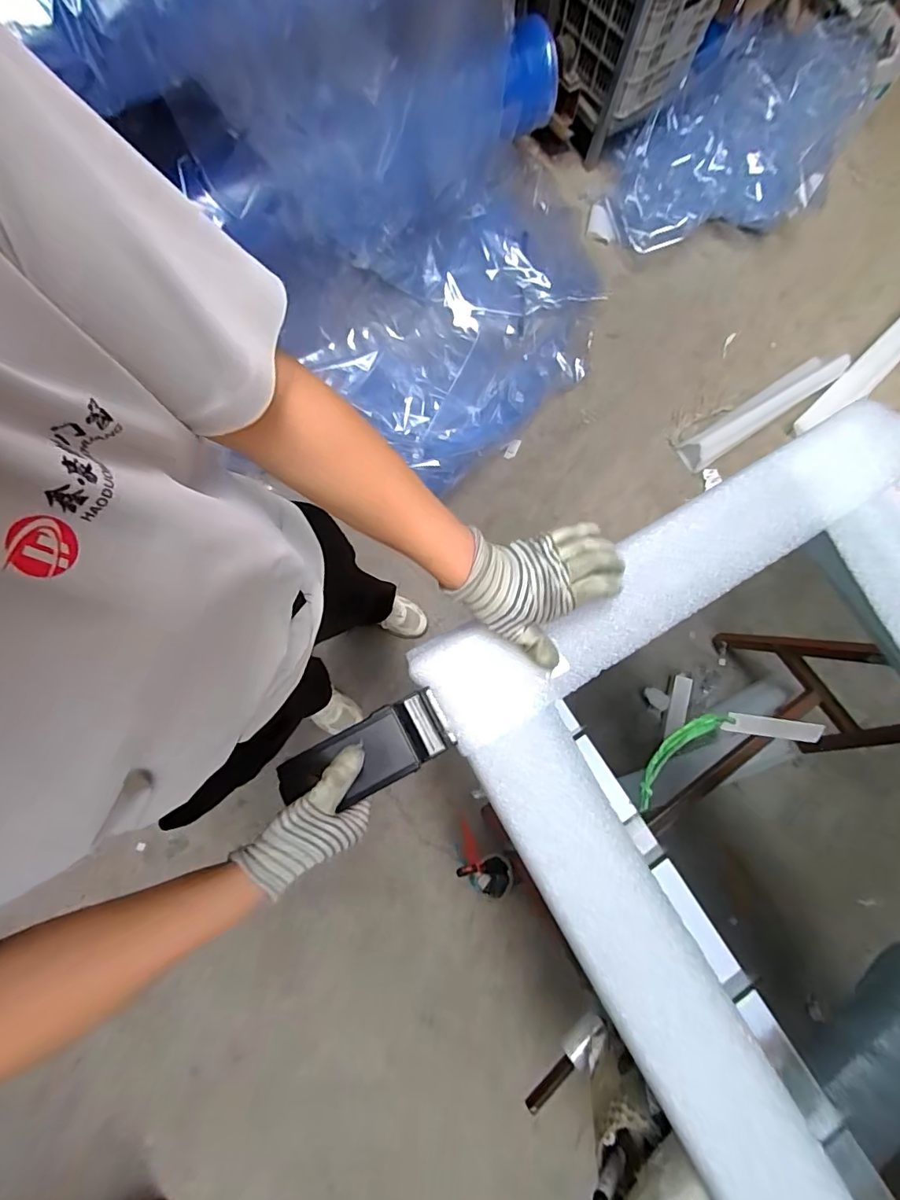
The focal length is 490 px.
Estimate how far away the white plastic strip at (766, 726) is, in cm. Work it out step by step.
Endpoints: (722, 722), (823, 735)
Actual span ≈ 9.9 cm
Span in pixels = √((823 - 722)² + (735 - 722)²) = 102 px
Depth = focal length × actual span / span in pixels = 490 × 9.9 / 102 = 47.6 cm
